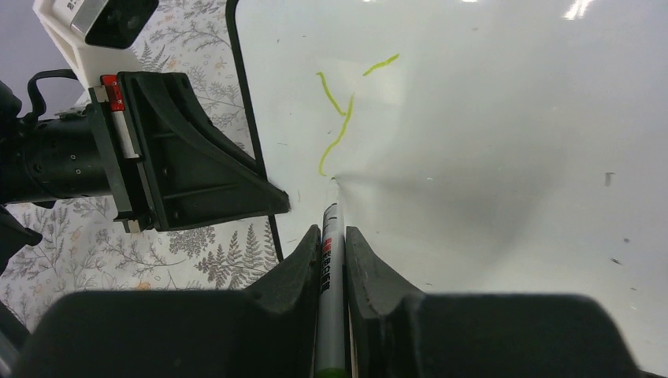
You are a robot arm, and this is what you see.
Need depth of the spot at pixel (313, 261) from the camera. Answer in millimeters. It's about 104 mm away.
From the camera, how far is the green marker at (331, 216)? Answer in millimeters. Its depth is about 160 mm.
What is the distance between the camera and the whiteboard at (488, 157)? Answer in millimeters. About 180 mm from the camera.
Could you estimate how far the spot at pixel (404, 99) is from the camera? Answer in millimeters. 174 mm, roughly.
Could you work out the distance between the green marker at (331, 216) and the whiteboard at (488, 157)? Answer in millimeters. The distance is about 90 mm.
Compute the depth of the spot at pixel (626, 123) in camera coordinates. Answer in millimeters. It's about 154 mm away.
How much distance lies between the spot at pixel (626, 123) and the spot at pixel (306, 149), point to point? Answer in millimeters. Looks like 160 mm.
